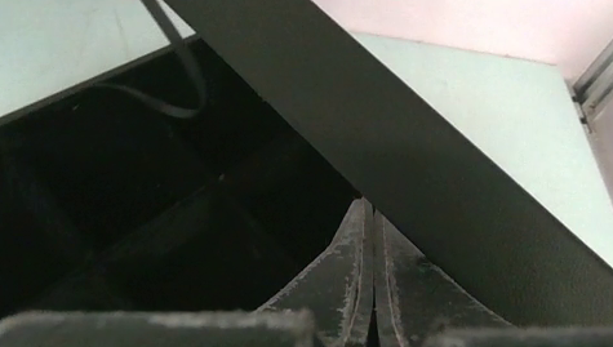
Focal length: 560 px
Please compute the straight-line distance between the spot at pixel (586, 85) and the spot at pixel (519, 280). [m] approx 0.543 m
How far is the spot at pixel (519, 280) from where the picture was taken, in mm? Looks like 104 mm.
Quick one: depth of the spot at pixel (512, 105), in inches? 20.1 in or so.
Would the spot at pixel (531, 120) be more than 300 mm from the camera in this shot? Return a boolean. true
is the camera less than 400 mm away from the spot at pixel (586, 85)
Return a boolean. false
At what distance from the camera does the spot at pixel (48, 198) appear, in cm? Its depth is about 31.1 cm.
